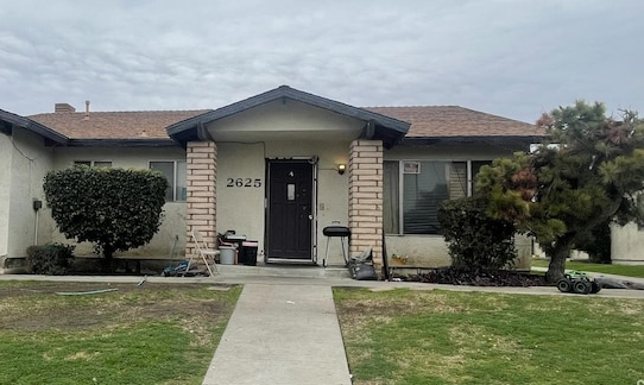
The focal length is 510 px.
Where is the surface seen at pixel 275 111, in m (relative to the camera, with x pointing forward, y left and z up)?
(10.45, 0.96, 1.67)

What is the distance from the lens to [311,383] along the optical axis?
425cm

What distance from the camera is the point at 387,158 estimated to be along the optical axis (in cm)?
1172

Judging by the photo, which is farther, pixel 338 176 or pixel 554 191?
pixel 338 176

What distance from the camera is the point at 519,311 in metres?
6.71

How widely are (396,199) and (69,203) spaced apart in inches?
270

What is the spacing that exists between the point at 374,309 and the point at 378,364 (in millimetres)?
2102

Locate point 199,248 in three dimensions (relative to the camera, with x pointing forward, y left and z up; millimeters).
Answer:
(10023, 2419, -1109)

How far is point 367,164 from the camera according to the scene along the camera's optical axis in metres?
10.3

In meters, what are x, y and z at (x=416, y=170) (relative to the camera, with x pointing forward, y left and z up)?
(11.72, -2.14, 0.50)

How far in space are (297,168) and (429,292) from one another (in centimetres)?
489

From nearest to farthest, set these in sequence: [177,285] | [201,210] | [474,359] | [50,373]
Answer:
[50,373] < [474,359] < [177,285] < [201,210]

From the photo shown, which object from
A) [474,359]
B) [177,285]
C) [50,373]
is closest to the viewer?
[50,373]

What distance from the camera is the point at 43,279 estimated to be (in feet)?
29.3

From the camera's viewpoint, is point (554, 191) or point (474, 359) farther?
point (554, 191)

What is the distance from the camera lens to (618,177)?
867 cm

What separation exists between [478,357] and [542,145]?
605cm

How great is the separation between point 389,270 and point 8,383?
794cm

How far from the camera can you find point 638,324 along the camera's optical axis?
622cm

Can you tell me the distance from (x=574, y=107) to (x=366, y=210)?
13.9 ft

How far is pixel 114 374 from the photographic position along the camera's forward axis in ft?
13.7

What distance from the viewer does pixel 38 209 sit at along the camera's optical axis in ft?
37.1

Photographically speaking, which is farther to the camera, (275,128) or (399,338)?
(275,128)
